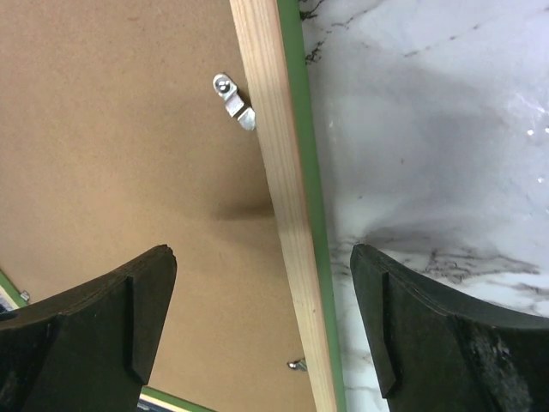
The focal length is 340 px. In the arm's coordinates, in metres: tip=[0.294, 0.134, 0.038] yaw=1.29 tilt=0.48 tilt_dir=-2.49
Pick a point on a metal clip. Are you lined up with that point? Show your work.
Metal clip: at (226, 87)
Going straight down, the gripper lands at: (276, 233)
Error right in the picture: about -0.019 m
Error up in the picture: about 0.065 m
Picture right, in the arm's axes = (cos(yaw), sin(yaw)) = (cos(1.29), sin(1.29)) = (0.277, 0.961)
Picture up, in the arm's axes = (-sin(yaw), cos(yaw)) = (-0.961, 0.277)
Move = error right * picture right + error up * picture up = -0.019 * (0.277, 0.961) + 0.065 * (-0.961, 0.277) = (-0.068, 0.000) m
Goal = tip + move = (0.294, 0.134) + (-0.068, 0.000) = (0.226, 0.134) m
Distance to move = sqrt((-0.068)^2 + 0.000^2) = 0.068 m
Lined up (within 0.02 m)? 0.068 >= 0.02, so no
